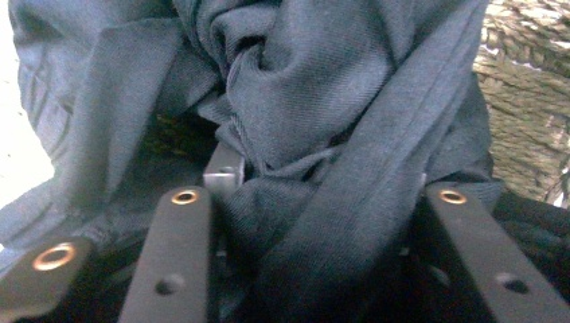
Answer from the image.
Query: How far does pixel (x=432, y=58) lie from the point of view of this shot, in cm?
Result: 6.9 cm
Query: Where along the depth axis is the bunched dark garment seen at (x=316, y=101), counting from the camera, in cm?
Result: 7.4 cm
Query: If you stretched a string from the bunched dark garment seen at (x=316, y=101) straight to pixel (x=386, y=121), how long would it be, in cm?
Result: 1.8 cm
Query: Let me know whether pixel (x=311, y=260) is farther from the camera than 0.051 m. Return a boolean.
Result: True
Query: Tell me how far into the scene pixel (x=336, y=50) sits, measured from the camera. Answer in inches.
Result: 2.8 in
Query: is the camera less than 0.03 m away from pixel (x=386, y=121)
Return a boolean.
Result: False
